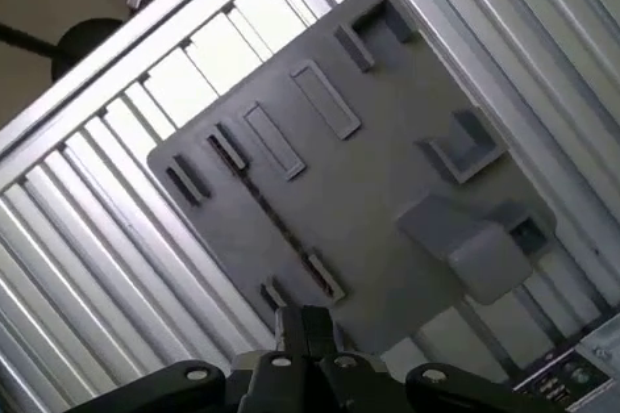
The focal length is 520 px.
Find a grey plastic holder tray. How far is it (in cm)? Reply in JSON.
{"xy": [302, 175], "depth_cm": 36.5}
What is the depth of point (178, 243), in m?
0.38
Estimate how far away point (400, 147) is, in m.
0.36
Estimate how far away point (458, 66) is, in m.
0.36
